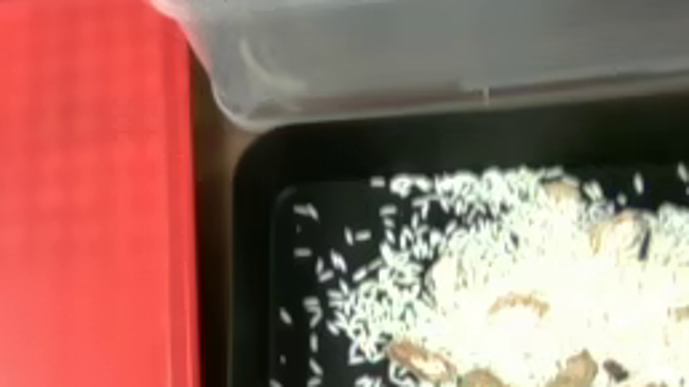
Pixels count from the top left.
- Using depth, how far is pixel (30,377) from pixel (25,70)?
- 6.0 inches
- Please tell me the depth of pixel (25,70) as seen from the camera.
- 16.1 inches
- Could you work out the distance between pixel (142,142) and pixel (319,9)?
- 5.1 inches
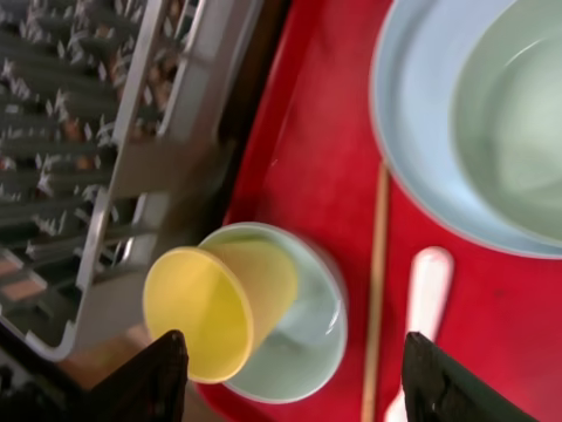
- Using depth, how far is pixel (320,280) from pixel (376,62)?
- 5.8 inches
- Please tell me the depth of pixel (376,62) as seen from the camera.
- 8.5 inches
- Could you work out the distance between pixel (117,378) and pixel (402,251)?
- 8.1 inches
